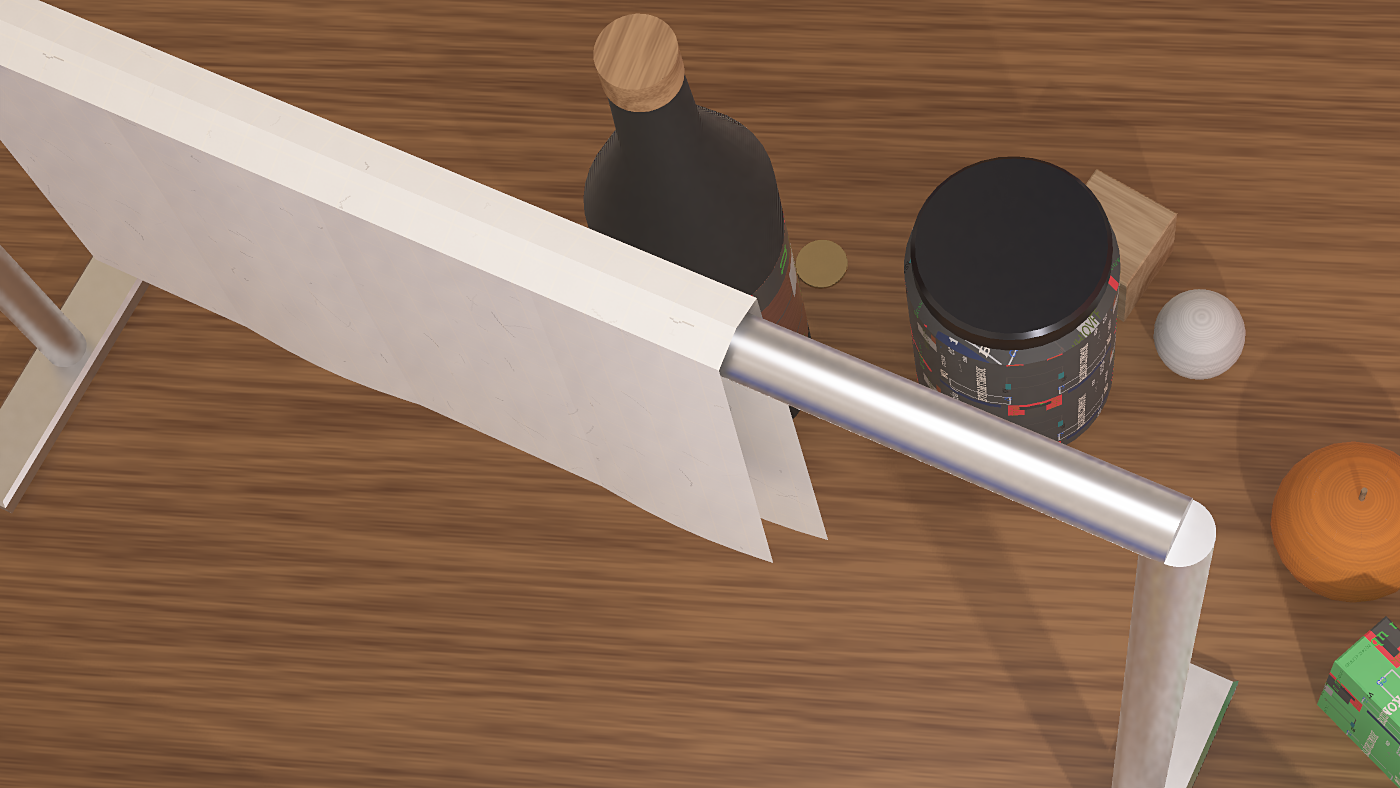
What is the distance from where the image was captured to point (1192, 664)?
3.541 ft

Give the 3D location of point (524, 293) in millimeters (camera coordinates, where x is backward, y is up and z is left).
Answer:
(-722, 29, 50)

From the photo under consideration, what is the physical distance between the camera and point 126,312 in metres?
1.21

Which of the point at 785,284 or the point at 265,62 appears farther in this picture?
the point at 265,62

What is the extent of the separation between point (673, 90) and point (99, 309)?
0.42 m

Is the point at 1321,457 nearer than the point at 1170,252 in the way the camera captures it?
Yes

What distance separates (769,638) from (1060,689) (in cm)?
12.8

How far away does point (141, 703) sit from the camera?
45.07 inches

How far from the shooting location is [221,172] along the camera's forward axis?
756mm

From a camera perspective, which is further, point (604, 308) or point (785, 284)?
point (785, 284)

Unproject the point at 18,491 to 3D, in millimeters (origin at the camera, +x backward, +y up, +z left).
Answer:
(-1182, -45, 316)

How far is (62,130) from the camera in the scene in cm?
79.7

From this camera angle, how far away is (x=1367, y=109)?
1174 millimetres

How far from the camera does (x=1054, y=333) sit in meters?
1.01

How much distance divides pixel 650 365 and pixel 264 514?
0.49m

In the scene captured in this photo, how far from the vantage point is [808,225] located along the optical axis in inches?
46.78

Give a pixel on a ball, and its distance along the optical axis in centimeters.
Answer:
(1199, 334), 110.4 centimeters

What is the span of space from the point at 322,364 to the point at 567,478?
10.79 inches
